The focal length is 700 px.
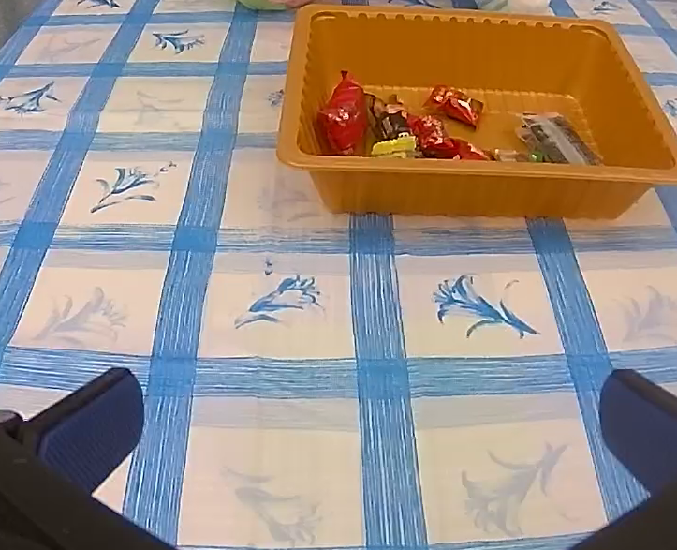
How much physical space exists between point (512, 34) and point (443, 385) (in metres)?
0.324

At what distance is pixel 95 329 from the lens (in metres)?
0.396

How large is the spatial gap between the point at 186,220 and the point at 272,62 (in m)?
0.220

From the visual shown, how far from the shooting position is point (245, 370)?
0.380 metres

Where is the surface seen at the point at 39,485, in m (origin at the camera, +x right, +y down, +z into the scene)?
(-0.037, 0.026, 0.078)

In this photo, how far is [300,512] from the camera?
0.321 meters

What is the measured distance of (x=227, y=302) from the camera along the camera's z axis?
41.5cm

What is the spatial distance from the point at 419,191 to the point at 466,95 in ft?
0.565

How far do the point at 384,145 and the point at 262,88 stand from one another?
0.528 ft

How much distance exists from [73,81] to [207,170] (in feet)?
0.632

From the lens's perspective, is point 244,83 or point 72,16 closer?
point 244,83

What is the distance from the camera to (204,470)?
335 mm

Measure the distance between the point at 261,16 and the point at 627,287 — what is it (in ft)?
1.513

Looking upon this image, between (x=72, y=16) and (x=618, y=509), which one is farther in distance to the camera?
(x=72, y=16)

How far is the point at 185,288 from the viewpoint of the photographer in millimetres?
422

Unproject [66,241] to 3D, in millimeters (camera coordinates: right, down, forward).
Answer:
(-183, -20, 445)

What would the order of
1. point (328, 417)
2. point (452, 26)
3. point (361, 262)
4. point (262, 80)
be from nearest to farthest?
point (328, 417)
point (361, 262)
point (452, 26)
point (262, 80)

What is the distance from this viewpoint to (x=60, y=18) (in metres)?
0.683

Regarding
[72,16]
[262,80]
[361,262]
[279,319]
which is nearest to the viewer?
[279,319]

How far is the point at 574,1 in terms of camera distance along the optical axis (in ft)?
2.424

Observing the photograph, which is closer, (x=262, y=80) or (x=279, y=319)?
(x=279, y=319)

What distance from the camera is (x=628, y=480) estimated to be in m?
0.329

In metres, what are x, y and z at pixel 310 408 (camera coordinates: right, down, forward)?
(-0.015, 0.071, 0.364)
